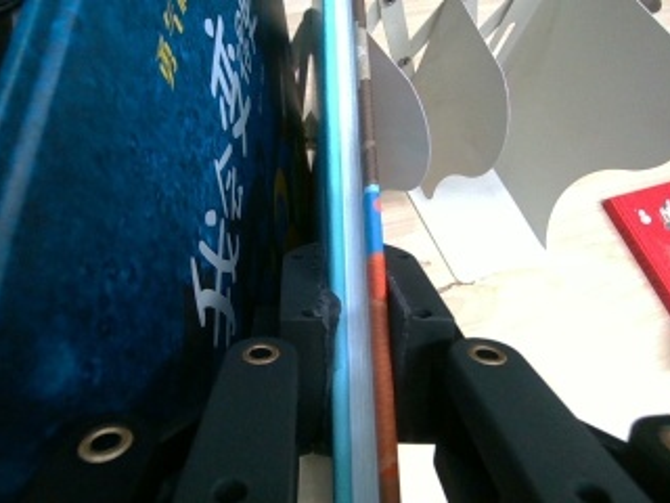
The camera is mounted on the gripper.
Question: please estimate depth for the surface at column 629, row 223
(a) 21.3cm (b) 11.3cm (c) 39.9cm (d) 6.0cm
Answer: c

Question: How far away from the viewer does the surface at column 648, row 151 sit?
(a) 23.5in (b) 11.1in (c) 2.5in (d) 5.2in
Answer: b

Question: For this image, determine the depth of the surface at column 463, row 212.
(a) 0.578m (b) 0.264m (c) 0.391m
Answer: c

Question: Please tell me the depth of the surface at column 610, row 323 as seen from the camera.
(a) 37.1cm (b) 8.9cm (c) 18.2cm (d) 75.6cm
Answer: a

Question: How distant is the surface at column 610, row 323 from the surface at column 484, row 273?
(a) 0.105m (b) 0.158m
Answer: a

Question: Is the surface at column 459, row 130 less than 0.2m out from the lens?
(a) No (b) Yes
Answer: a

